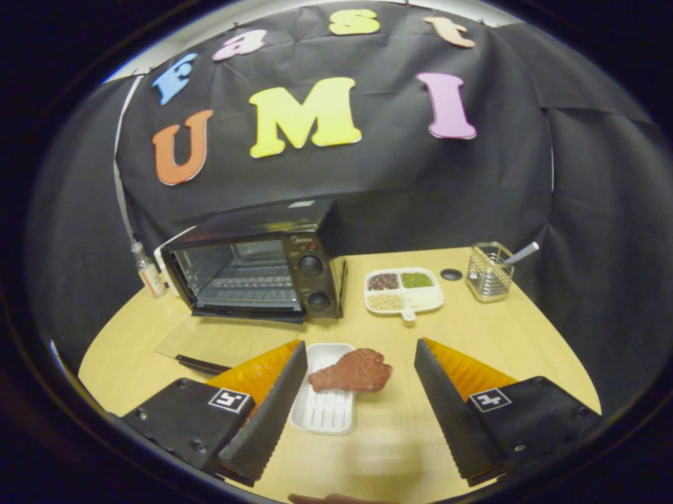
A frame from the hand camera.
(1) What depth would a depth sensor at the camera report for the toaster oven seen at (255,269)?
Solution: 53.8 cm
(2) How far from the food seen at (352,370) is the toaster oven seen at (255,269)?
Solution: 39.8 cm
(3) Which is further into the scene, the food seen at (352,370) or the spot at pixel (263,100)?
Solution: the spot at pixel (263,100)
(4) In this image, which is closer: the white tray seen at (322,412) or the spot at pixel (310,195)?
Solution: the white tray seen at (322,412)
